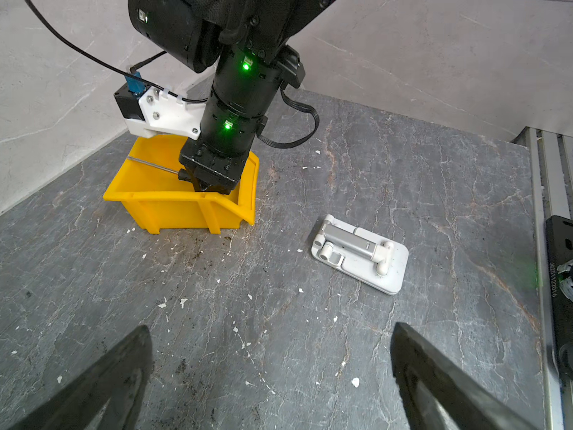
<question>Do you think point (209,406) or point (25,222) is closer to the camera? Tell me briefly.</question>
<answer>Point (209,406), I think.</answer>
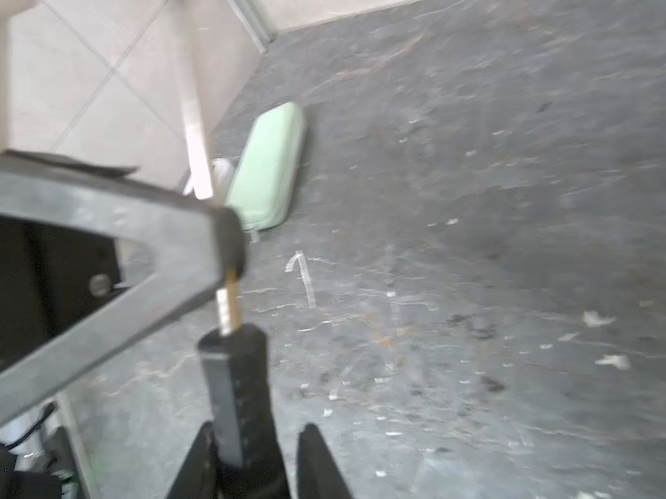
<question>Do you think point (177,413) or point (610,431) is closer to the camera? Tell me briefly.</question>
<answer>Point (610,431), I think.</answer>
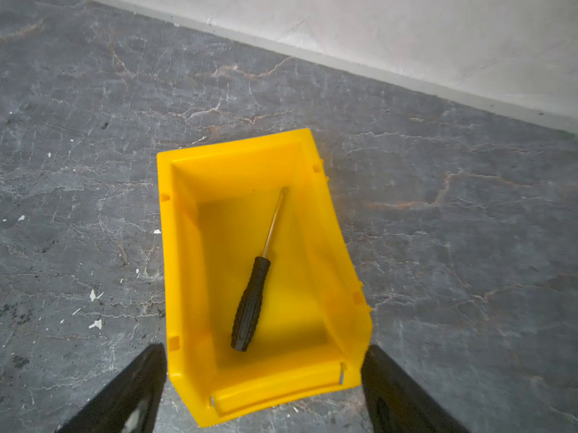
<question>Do you think point (283,321) or point (197,409) is closer to the camera? Tell me briefly.</question>
<answer>Point (197,409), I think.</answer>
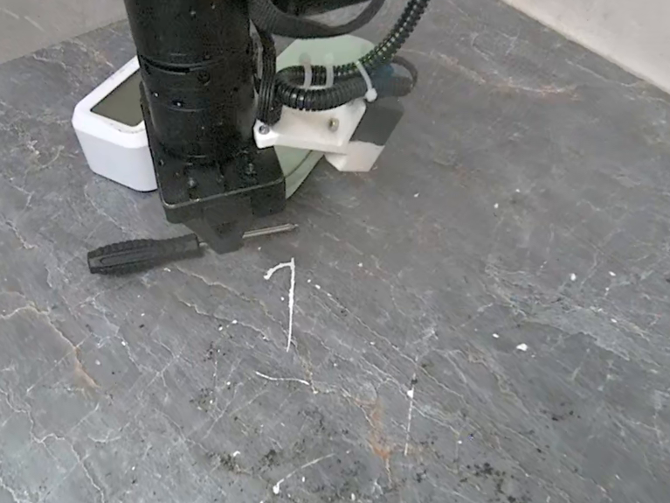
<question>Do you think point (239,33) or point (657,164) is closer to the camera? Tell me briefly.</question>
<answer>Point (239,33), I think.</answer>
